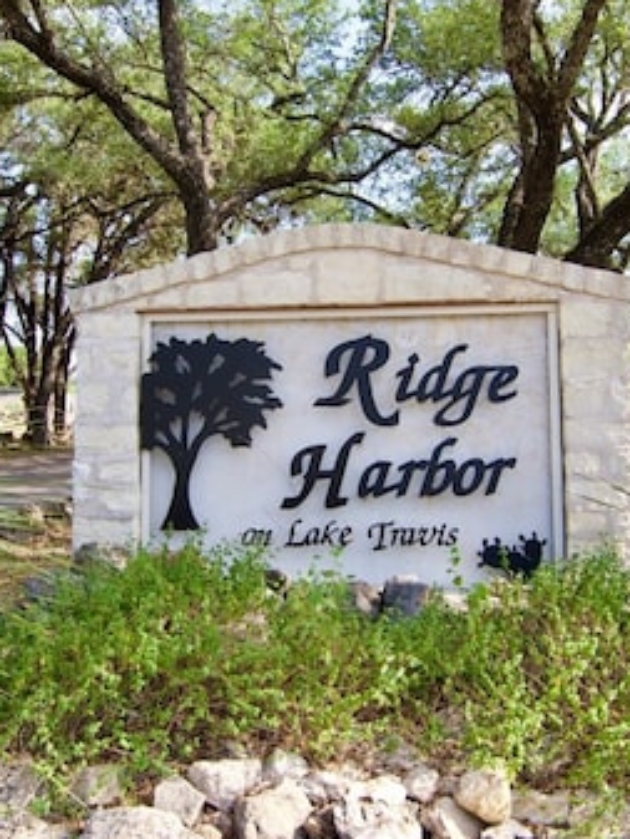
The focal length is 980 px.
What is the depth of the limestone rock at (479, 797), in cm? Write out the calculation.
Endpoints: (452, 796), (512, 796)
True size ≈ 17.2 cm
Size in pixels = 512 - 452 = 60 px
Depth = focal length · true size / size in pixels = 980 · 17.2 / 60 = 280.9 cm
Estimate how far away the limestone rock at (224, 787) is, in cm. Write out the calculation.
Endpoints: (185, 777), (260, 777)
True size ≈ 21.9 cm
Size in pixels = 260 - 185 = 75 px
Depth = focal length · true size / size in pixels = 980 · 21.9 / 75 = 286.2 cm
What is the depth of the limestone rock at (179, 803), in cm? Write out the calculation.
Endpoints: (154, 786), (202, 813)
True size ≈ 15.6 cm
Size in pixels = √((202 - 154)² + (813 - 786)²) = 55 px
Depth = focal length · true size / size in pixels = 980 · 15.6 / 55 = 278.0 cm
